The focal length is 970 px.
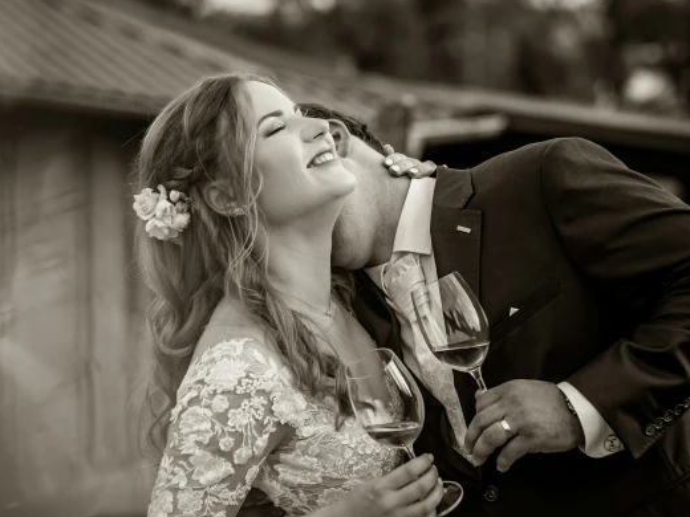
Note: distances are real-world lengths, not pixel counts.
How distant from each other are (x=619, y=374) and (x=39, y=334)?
6.08 meters

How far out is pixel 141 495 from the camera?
7822 mm

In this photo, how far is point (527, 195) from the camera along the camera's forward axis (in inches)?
91.6

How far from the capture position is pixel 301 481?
2365 mm

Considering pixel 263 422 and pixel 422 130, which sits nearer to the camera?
pixel 263 422

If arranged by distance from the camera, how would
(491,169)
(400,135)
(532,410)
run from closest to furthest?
(532,410) → (491,169) → (400,135)

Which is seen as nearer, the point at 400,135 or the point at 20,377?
the point at 400,135

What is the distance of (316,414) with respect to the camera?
2.39m

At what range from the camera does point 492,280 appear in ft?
7.62

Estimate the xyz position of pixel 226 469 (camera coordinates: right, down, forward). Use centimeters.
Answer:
(-27, 47, 219)

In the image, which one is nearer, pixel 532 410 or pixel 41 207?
pixel 532 410

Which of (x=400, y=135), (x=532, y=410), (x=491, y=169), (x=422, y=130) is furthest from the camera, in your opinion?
(x=422, y=130)

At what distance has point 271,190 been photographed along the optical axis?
8.38 ft

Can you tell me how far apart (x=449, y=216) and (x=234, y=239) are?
0.61 meters

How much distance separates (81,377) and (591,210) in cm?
624

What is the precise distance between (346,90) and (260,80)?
22.9 ft

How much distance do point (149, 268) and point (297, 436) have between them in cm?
72

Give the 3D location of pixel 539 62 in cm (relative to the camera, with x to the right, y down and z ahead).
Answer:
(472, -475, 2346)

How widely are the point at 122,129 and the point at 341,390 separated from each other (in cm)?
597

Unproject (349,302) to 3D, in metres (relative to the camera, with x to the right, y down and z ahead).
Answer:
(0.01, 0.13, 2.84)

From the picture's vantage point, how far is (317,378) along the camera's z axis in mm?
2412

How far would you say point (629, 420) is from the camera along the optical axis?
2031mm

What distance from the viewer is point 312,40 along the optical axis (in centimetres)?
2176
